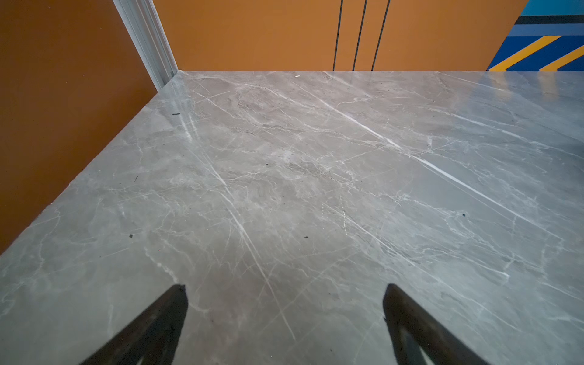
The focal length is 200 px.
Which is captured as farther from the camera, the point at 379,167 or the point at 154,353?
the point at 379,167

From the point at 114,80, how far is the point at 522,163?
571mm

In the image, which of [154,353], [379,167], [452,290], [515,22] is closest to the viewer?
[154,353]

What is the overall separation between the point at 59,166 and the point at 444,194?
1.498 ft

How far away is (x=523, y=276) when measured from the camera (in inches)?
6.21

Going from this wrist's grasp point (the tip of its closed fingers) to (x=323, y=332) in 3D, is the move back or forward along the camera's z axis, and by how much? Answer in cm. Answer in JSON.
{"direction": "forward", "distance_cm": 4.7}

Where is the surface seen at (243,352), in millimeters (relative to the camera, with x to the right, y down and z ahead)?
(-28, 108, 136)

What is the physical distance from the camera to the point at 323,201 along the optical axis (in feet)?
0.69

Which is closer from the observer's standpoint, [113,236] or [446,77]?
[113,236]

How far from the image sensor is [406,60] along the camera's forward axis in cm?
38.1

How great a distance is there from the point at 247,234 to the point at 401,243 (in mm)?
137

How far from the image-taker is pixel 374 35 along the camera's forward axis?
0.36 metres

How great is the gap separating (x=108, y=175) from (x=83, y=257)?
101 millimetres

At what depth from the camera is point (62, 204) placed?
0.22 metres

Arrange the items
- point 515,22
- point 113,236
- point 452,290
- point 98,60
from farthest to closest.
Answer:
point 515,22, point 98,60, point 113,236, point 452,290

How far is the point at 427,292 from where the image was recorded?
15.4cm

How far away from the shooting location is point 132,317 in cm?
15.2

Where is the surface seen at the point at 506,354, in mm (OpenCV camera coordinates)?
(141, 104, 130)

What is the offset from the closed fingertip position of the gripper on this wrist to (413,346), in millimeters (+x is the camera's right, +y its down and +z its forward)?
(51, 10, -14)

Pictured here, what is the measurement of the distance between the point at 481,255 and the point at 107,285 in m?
0.31

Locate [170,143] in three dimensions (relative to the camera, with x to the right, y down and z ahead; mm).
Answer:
(-158, -45, 282)

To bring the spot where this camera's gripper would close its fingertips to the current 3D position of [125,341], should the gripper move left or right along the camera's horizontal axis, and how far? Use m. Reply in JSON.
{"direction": "left", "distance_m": 0.048}

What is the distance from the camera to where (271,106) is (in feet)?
1.09

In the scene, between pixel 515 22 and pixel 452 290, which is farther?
pixel 515 22

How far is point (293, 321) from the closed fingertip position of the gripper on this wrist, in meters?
0.07

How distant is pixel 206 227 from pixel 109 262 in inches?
3.31

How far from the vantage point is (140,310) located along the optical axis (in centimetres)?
15.5
